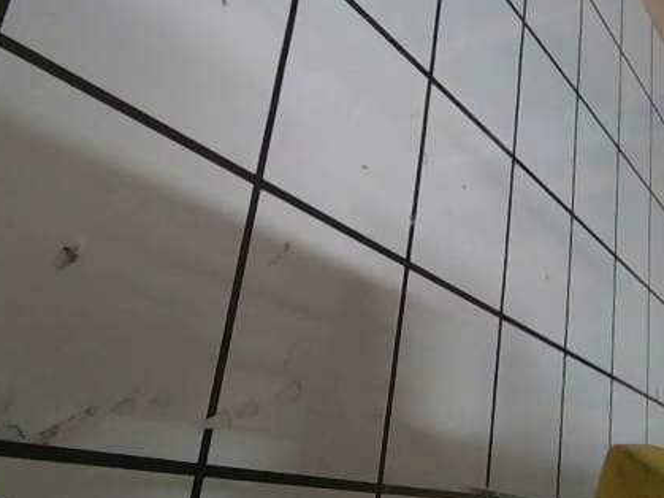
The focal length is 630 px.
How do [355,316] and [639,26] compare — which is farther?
[639,26]

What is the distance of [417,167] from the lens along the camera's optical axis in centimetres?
31.1

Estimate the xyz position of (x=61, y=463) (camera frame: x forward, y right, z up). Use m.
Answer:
(0.162, -0.073, -0.058)

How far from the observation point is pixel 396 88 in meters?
0.30

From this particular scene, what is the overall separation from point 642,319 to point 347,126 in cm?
43.9

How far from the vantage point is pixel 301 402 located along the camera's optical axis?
0.24 meters

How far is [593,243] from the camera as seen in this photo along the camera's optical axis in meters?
0.50

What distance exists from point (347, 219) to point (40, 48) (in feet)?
0.46

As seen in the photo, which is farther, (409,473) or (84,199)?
(409,473)

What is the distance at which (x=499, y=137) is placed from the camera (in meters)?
0.39

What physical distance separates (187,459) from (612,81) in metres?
0.52

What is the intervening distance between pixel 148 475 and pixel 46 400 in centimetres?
4.1

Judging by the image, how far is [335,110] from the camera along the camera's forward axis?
263mm

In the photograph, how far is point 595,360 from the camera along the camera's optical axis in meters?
0.49

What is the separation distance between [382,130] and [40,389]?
18.8 centimetres

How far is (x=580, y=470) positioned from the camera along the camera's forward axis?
0.45 meters

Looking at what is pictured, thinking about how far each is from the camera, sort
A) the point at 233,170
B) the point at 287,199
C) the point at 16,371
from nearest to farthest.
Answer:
the point at 16,371
the point at 233,170
the point at 287,199

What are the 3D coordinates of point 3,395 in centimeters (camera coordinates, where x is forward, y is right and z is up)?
(15.2, -8.3, -3.7)

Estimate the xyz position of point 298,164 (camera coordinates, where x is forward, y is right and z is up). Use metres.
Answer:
(0.243, -0.013, 0.033)

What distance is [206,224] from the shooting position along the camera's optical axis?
8.12 inches

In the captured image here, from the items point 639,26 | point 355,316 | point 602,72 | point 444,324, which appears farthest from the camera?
point 639,26

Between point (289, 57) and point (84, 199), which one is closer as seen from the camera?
point (84, 199)

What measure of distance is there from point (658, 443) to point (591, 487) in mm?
183
